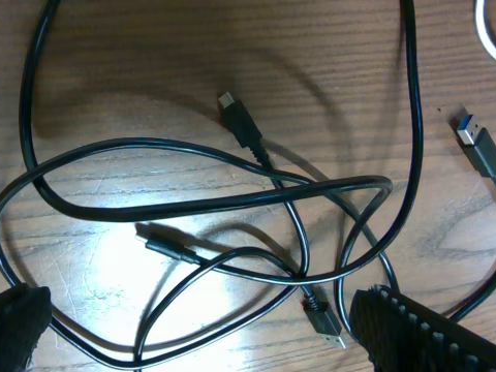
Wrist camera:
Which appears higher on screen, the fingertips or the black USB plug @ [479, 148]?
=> The black USB plug @ [479, 148]
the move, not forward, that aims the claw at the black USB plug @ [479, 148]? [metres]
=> Right by 0.153 m, up by 0.011 m
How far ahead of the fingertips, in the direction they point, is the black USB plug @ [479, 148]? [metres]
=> Roughly 0.103 m
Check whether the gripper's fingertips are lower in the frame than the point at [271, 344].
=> No
